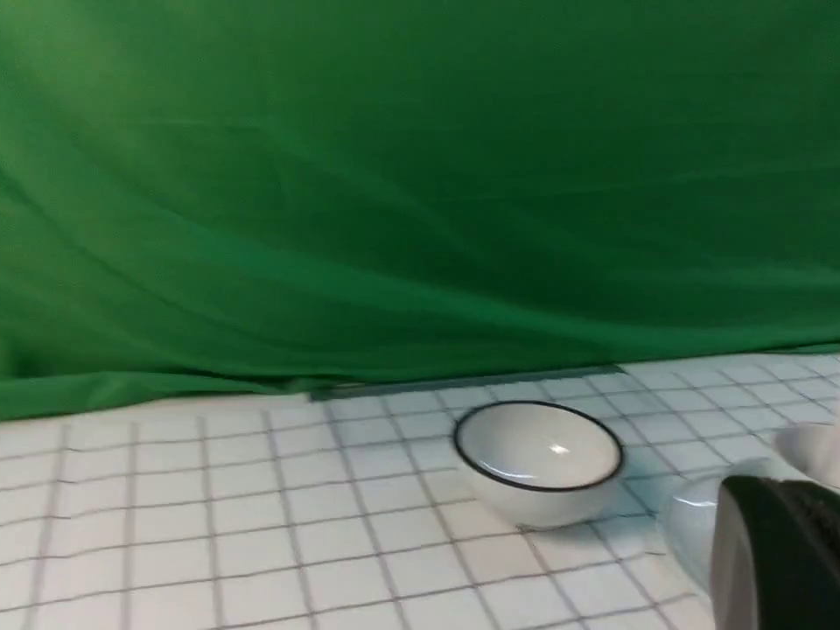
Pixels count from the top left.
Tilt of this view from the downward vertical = 68 deg
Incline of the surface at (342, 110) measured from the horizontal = 90 deg
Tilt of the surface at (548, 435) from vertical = 44 deg
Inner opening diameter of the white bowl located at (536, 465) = 4.0 inches
